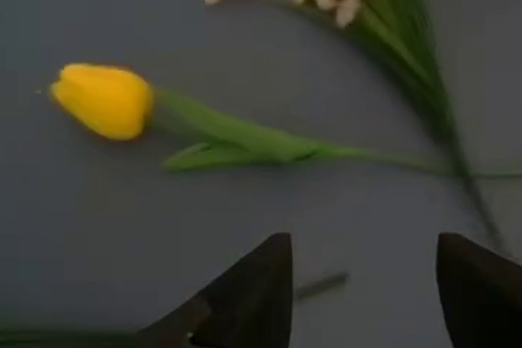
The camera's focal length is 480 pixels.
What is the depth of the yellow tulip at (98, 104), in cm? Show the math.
Real size ≈ 3.2 cm
Edge pixels: (87, 127), (117, 67)
Size in the image = sqrt((117 - 87)^2 + (127 - 67)^2) = 67 px
Distance = focal length * real size / size in the image = 480 * 3.2 / 67 = 22.9 cm
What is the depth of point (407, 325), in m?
0.281
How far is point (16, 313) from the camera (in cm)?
21.6
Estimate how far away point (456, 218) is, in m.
0.309
